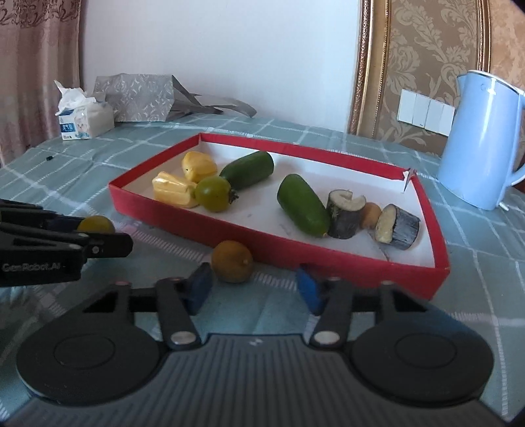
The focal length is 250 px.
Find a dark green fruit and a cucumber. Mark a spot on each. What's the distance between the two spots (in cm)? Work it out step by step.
Dark green fruit: pixel (214, 193), depth ≈ 22.5 cm
Cucumber: pixel (298, 199), depth ≈ 21.9 cm
Gap in the image plane ≈ 7.7 cm
Depth gap = 22.5 − 21.9 = 0.6 cm
Total distance = √(gap in the image plane² + depth gap²) = √(7.7² + 0.6²) = 7.7 cm
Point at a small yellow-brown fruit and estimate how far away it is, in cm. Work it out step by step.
Pixel: (232, 260)
Edges: (232, 240), (232, 282)
Size in pixels = 282 − 240 = 42 px
Actual size ≈ 3.0 cm
Depth = focal length × actual size ÷ size in pixels = 250 × 3.0 ÷ 42 = 17.9 cm
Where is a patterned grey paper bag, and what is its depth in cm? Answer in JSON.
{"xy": [135, 97], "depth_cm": 52.4}
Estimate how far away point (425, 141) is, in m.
0.547
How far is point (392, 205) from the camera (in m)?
0.191
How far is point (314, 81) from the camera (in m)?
0.662
